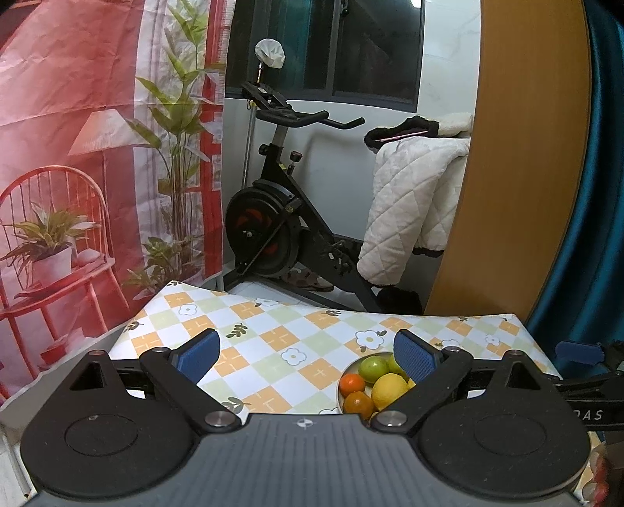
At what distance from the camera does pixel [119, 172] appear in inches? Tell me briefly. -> 28.7 inches, roughly.
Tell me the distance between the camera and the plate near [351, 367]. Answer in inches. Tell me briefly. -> 17.7 inches, roughly.
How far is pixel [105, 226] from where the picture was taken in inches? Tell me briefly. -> The camera is 29.5 inches from pixel [105, 226].
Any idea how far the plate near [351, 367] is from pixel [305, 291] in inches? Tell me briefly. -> They're about 42.2 inches apart.
